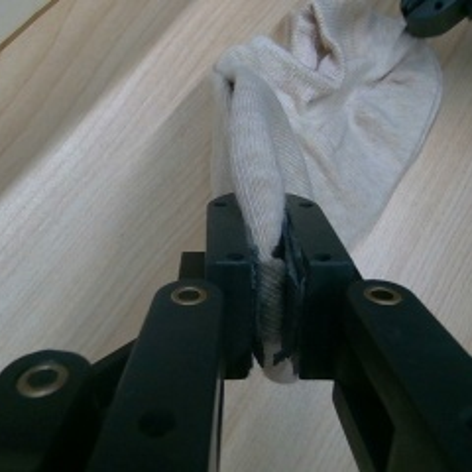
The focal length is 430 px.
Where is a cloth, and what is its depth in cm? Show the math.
Position in the image: (327, 101)
Endpoints: (216, 132), (374, 220)
Size in pixels = sqrt((374 - 216)^2 + (220 - 132)^2) = 181 px
True size: about 7.3 cm
Depth = focal length * true size / size in pixels = 430 * 7.3 / 181 = 17.3 cm
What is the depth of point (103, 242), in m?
0.155
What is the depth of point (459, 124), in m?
0.198
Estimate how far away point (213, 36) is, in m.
0.188
